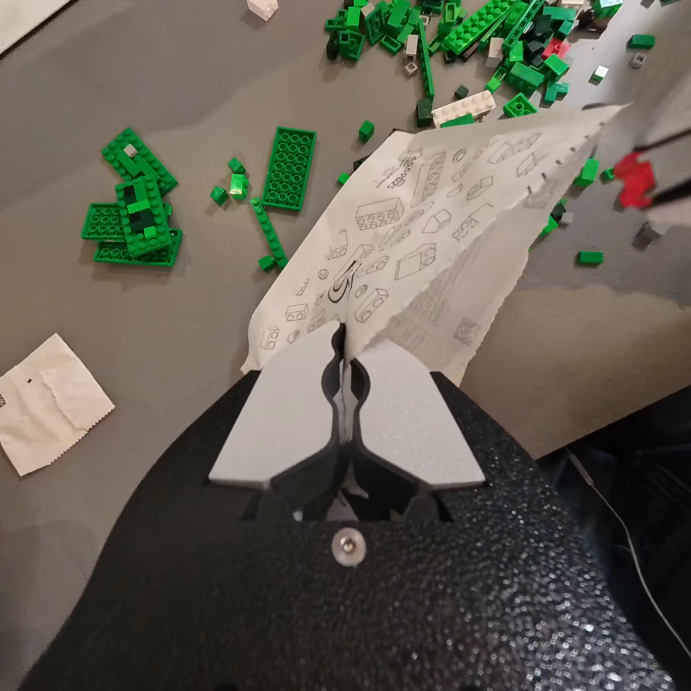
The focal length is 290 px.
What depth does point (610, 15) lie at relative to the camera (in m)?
0.22

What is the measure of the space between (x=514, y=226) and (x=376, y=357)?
0.07 m

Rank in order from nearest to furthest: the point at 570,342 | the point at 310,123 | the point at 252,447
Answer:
the point at 252,447
the point at 570,342
the point at 310,123

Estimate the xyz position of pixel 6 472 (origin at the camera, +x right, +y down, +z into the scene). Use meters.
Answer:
(-0.271, 0.101, 0.232)

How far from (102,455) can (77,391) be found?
0.05 metres

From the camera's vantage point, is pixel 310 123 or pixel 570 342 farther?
pixel 310 123

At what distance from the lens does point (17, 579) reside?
0.742 ft

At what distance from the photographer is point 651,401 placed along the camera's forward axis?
20.8cm

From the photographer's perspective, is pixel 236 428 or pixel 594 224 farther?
pixel 594 224

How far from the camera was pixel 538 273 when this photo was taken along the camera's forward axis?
21.9 centimetres

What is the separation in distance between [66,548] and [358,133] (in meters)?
0.40

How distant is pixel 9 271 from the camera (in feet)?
0.80

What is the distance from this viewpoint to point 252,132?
0.782 feet

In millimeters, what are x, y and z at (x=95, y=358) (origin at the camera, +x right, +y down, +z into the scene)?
(-202, 10, 234)

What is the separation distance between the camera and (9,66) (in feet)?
0.83

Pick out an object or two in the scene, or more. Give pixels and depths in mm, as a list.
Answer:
- torn paper scrap (45, 403): 228 mm
- green plate (289, 168): 231 mm
- thin green strip (267, 231): 228 mm
- grey table (168, 75): 245 mm
- white paper bag (430, 224): 120 mm

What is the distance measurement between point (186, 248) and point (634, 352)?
0.35 m

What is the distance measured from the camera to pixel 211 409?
81mm
